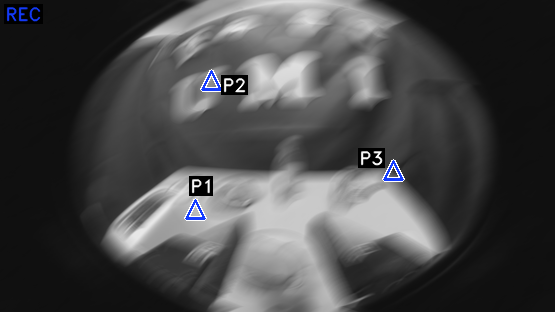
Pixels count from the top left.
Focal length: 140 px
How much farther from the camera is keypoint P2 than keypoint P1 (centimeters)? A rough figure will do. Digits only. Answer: 21
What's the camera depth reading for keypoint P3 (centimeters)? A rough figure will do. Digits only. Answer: 71
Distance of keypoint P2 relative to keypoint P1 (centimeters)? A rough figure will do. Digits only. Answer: 77
